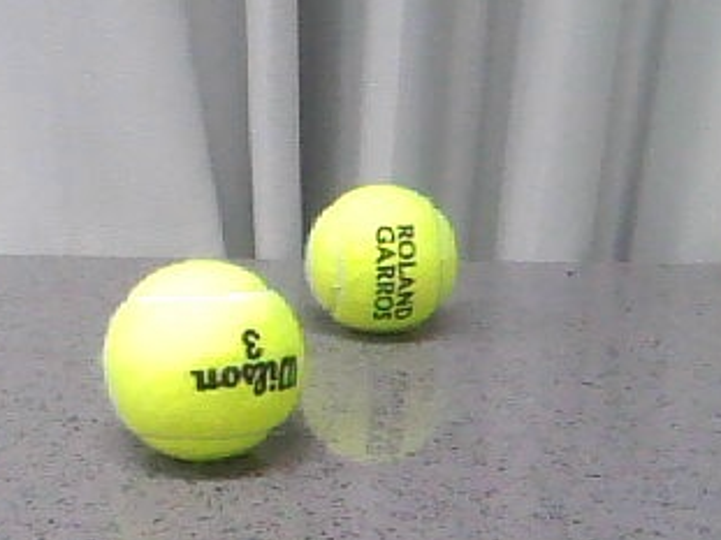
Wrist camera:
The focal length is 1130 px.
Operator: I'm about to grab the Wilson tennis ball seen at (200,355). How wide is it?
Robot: Around 6.6 cm across.
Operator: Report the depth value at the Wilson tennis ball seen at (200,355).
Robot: 35.6 cm.
